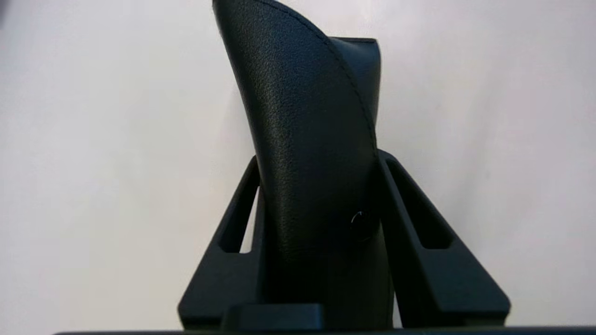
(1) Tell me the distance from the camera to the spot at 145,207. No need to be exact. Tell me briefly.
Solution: Roughly 17 cm from the viewpoint.
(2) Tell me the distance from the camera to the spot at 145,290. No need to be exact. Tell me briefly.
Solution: Roughly 16 cm from the viewpoint.
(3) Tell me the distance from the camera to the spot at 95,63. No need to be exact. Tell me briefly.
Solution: Roughly 18 cm from the viewpoint.
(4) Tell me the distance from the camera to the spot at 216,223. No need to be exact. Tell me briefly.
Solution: Roughly 16 cm from the viewpoint.
